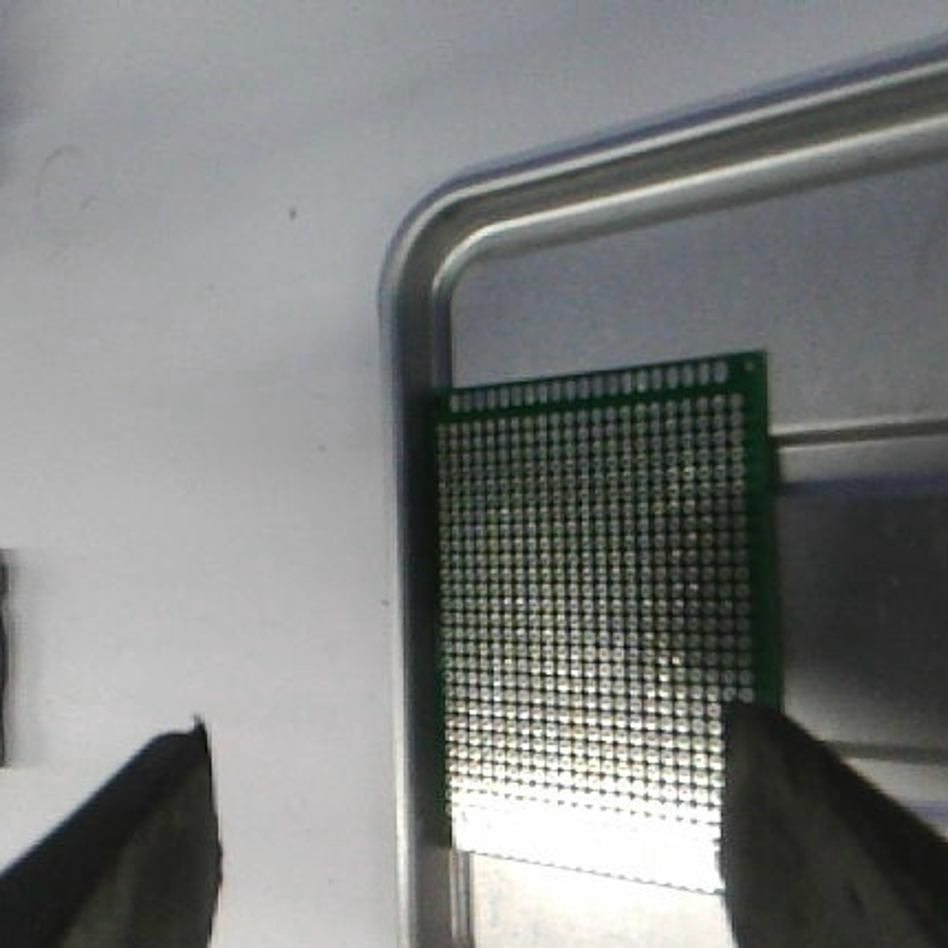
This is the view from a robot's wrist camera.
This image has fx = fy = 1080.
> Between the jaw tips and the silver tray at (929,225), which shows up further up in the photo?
The silver tray at (929,225).
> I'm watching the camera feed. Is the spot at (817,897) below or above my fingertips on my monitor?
Below.
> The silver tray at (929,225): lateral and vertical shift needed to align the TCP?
Right by 6.1 centimetres and up by 5.4 centimetres.
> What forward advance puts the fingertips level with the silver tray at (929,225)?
5.2 centimetres.
